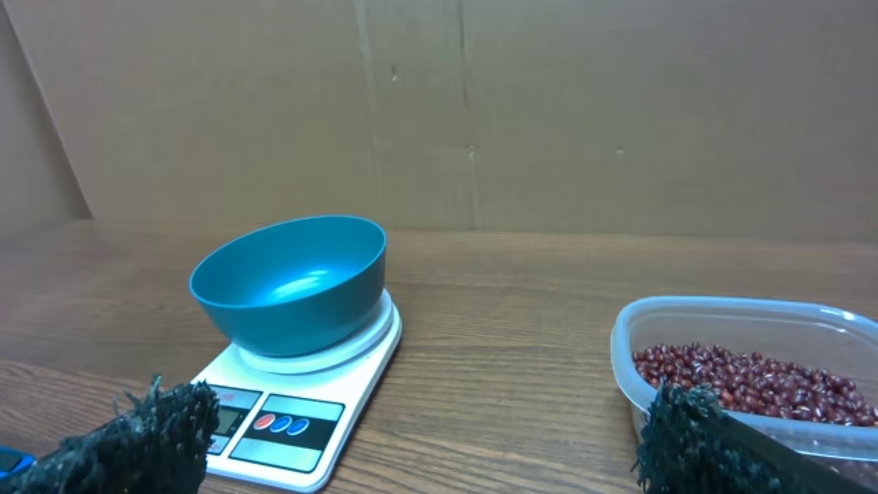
If this photo were printed on thin paper and viewed from the printed side, on which side would the deep bright-blue round bowl near column 288, row 286 be: right or left?
Answer: left
Would lifting the scale near column 294, row 400 straight up in the picture leave it on the left side of the image?
Answer: yes
